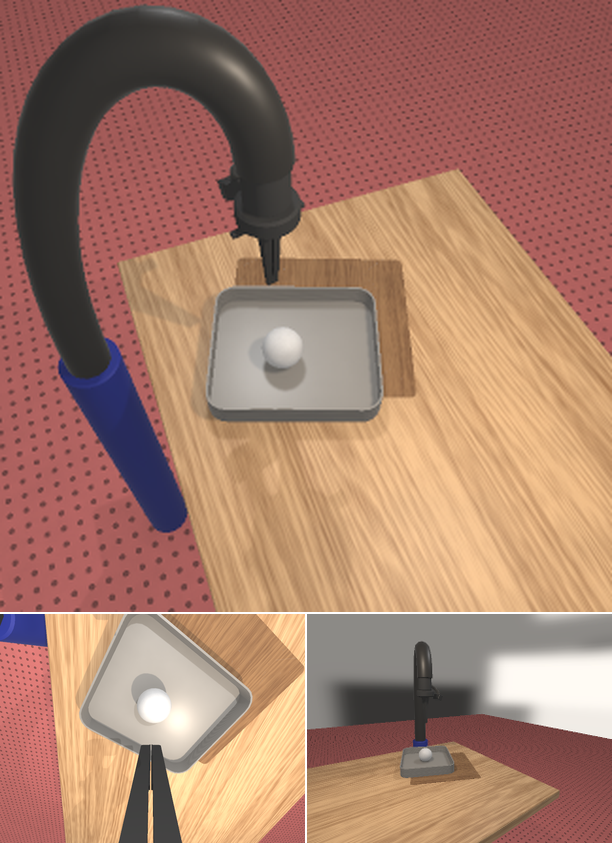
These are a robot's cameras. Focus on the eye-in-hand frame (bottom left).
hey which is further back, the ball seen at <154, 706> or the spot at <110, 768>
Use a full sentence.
Between the ball seen at <154, 706> and the spot at <110, 768>, the greater distance from the camera belongs to the spot at <110, 768>.
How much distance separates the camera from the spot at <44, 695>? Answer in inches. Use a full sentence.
Along the camera's viewing axis, the spot at <44, 695> is 37.2 inches out.
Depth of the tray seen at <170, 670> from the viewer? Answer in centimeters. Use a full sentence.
Measured from the camera, the tray seen at <170, 670> is 25.7 centimeters away.
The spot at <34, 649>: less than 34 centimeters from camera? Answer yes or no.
No
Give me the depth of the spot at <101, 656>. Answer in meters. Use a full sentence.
The camera sees the spot at <101, 656> at a depth of 0.248 meters.
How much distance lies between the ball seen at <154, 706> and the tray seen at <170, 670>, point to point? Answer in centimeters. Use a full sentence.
The 3D distance between the ball seen at <154, 706> and the tray seen at <170, 670> comes to 8.1 centimeters.
